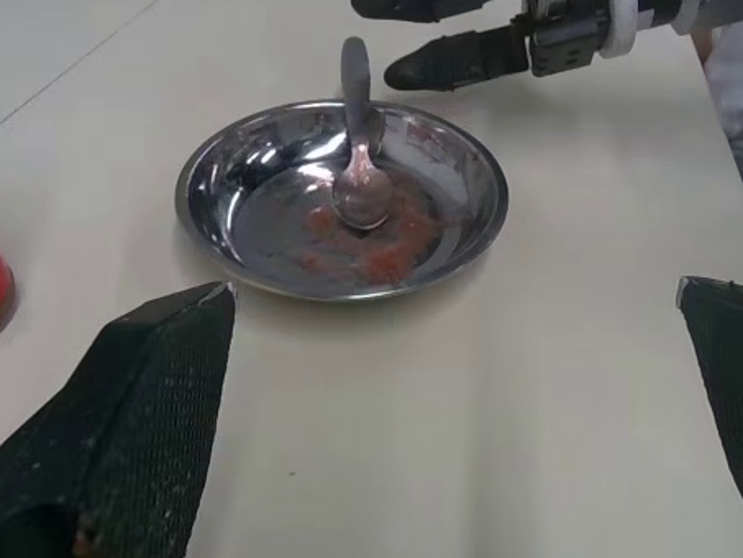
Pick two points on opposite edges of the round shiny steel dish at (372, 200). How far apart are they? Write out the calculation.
Physical size ≈ 13.6 cm
Opposite edges: (176, 200), (507, 200)
Size in pixels = 507 − 176 = 331 px
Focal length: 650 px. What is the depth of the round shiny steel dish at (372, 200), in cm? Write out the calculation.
Distance from the camera = focal length × physical size / size in pixels = 650 × 13.6 / 331 = 26.7 cm
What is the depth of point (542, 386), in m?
0.229
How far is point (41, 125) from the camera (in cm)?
34.5
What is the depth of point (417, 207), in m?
0.294
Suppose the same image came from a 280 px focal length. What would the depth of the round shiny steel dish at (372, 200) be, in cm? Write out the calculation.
Distance from the camera = focal length × physical size / size in pixels = 280 × 13.6 / 331 = 11.5 cm
